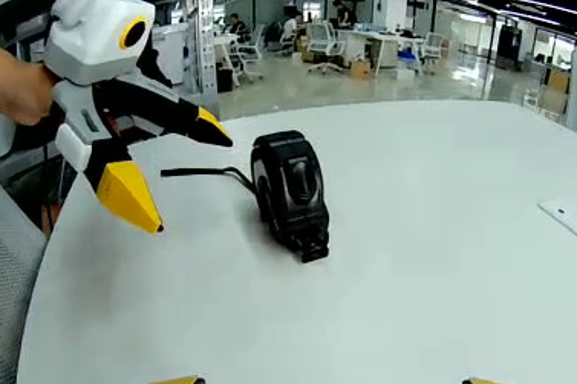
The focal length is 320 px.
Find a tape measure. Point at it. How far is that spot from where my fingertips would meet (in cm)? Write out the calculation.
Where the fingertips would meet: pixel (345, 369), depth ≈ 12.5 cm
Tape measure: pixel (291, 192), depth ≈ 24.7 cm
Ahead = object depth - fingertip depth = 24.7 - 12.5 = 12.2 cm
Right of the fingertips ≈ -3.8 cm
Down from the fingertips ≈ -8.5 cm
Total distance = √(ahead² + right² + down²) = √(12.2² + (-3.8)² + (-8.5)²) = 15.3 cm
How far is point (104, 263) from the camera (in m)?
0.226
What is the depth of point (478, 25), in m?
4.370
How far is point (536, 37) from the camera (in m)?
4.226
